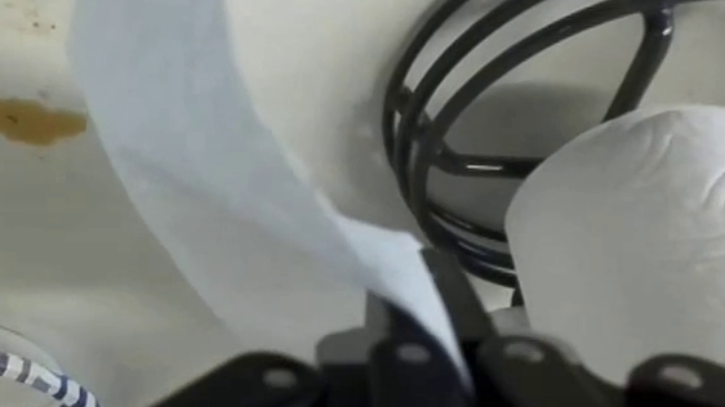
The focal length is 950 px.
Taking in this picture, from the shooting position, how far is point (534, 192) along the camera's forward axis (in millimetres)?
300

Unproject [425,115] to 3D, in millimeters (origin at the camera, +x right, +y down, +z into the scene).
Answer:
(20, -30, 327)

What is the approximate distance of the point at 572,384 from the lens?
124 millimetres

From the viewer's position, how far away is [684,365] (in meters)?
0.127

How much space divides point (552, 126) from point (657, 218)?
0.325 feet

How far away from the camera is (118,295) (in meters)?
0.414

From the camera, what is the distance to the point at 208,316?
1.422 ft

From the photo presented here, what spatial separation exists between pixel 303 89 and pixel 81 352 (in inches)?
7.86

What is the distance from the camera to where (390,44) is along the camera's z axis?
1.051 ft

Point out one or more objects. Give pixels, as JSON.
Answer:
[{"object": "wipe", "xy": [181, 106]}]

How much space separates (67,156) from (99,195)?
24mm

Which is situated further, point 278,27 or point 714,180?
point 278,27

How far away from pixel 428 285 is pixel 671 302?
12.1cm

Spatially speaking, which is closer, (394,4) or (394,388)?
(394,388)

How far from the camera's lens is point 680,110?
293 millimetres

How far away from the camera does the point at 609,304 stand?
0.261m

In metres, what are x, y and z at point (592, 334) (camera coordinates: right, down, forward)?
(0.060, 0.035, 0.262)
